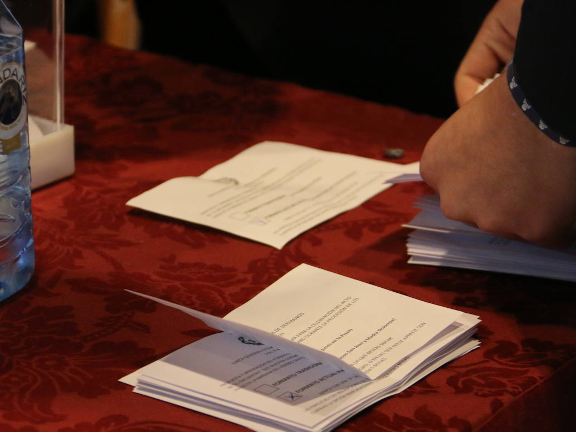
What distance separates the patterned shirt cuff from the camera in centimeters? -> Around 80.6 centimeters
whats closer to the camera the surface at (125, 183) or the bottle label at (7, 106) -> The bottle label at (7, 106)
Guess how far the open paper booklet at (307, 356) is from the lens. Answer in centimeters. -> Around 76.8 centimeters
How far away from the viewer does the surface at (444, 431) sit in centimeters? -> Around 73.3 centimeters
how far is it the patterned shirt cuff at (531, 110) to the bottle label at (7, 106)
Answer in centimeters. -> Around 31.5 centimeters
